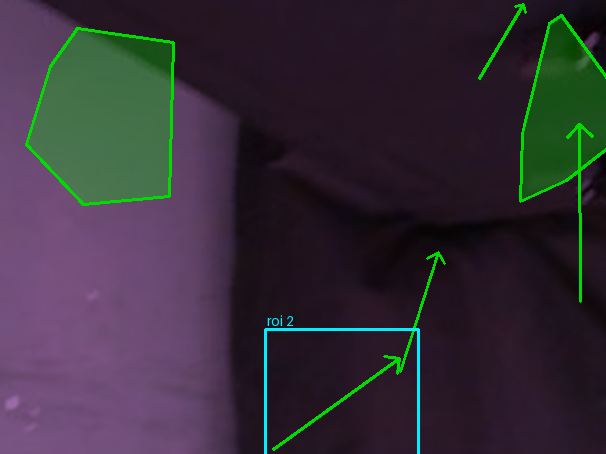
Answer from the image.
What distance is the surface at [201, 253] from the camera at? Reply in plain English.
It's 1.045 m away.

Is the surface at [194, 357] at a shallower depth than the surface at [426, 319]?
no

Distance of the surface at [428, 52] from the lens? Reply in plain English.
The surface at [428, 52] sits about 0.558 m away.

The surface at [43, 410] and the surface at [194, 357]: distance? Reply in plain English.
Looks like 0.227 m.

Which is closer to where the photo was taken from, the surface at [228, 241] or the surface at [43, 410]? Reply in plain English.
The surface at [43, 410] sits closer.

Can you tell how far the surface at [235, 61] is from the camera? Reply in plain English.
Close to 0.570 m.

